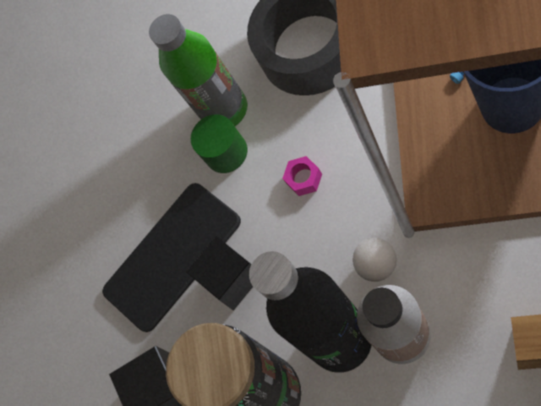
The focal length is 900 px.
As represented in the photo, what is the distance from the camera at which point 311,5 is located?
91.9cm

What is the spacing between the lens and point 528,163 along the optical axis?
80.7 centimetres

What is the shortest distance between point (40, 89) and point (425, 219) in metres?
0.465

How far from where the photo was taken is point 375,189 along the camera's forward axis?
33.65 inches

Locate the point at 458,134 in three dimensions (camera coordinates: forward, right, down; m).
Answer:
(0.835, 0.175, -0.064)

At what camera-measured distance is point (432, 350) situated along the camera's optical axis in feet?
2.588

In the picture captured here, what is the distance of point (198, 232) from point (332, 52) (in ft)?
0.718

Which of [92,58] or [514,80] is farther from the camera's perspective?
[92,58]

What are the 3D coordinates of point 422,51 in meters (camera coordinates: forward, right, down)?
(0.544, 0.092, -0.092)

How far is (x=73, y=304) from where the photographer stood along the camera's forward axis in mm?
903

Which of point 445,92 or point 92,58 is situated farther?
point 92,58

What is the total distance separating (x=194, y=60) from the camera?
2.656ft

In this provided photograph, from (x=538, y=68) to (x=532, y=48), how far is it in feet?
0.945

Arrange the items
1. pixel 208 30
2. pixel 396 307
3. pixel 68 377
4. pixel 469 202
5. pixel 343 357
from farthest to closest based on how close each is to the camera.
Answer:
pixel 208 30 → pixel 68 377 → pixel 469 202 → pixel 343 357 → pixel 396 307

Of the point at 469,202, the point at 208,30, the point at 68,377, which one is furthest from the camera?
the point at 208,30

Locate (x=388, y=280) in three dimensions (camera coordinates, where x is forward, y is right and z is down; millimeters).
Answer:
(821, 108, 71)

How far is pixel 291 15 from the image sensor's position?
3.054 ft

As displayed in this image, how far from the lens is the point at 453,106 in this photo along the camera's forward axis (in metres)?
0.845

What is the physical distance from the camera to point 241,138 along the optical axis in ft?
2.921

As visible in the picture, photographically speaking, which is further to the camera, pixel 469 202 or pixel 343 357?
pixel 469 202

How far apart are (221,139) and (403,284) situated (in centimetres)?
22.4

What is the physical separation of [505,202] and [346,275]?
6.24 inches

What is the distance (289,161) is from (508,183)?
20.8 centimetres
